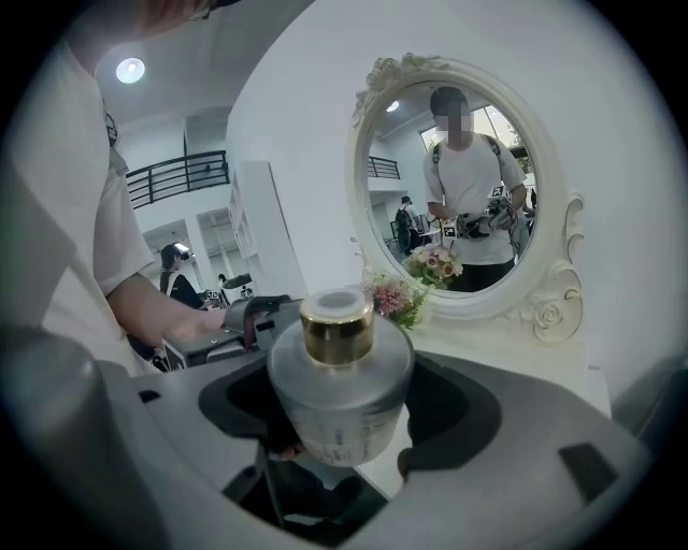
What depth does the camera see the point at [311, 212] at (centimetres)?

Estimated at 78.4 cm.

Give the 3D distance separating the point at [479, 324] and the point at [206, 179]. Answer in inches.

~163.1 in

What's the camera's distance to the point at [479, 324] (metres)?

It's roughly 0.328 m from the lens.

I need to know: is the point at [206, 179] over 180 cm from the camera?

Yes

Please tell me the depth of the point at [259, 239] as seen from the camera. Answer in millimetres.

I'd estimate 987 mm.

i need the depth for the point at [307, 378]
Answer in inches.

It's 2.3 in away.

